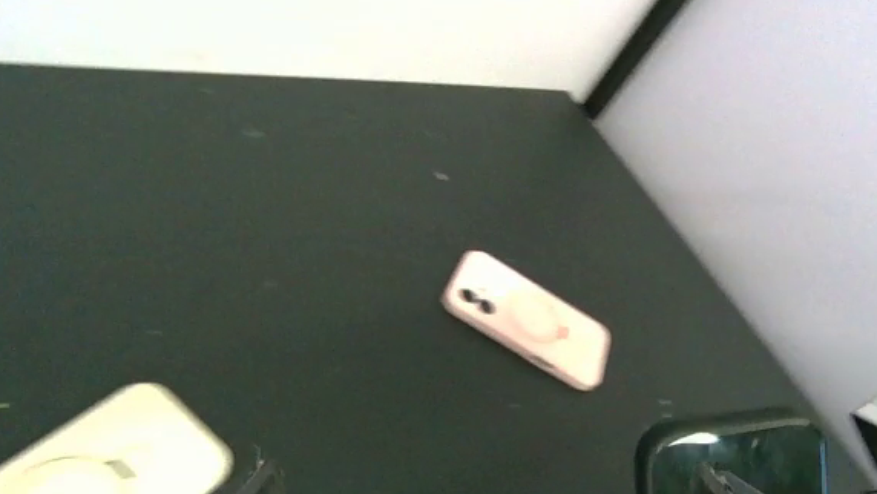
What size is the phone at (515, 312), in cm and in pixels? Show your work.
True span ≈ 15.5 cm
Opposite edges: (453, 274), (604, 366)
Span in pixels = √((604 − 453)² + (366 − 274)²) = 177 px
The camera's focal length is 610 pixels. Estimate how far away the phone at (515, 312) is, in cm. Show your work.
Distance from the camera = focal length × true span / span in pixels = 610 × 15.5 / 177 = 53.4 cm
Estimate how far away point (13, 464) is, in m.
0.294
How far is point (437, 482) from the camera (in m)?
0.405
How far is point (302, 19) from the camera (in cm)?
53.3
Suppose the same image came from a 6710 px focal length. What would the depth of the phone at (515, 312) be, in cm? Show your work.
Distance from the camera = focal length × true span / span in pixels = 6710 × 15.5 / 177 = 587.6 cm
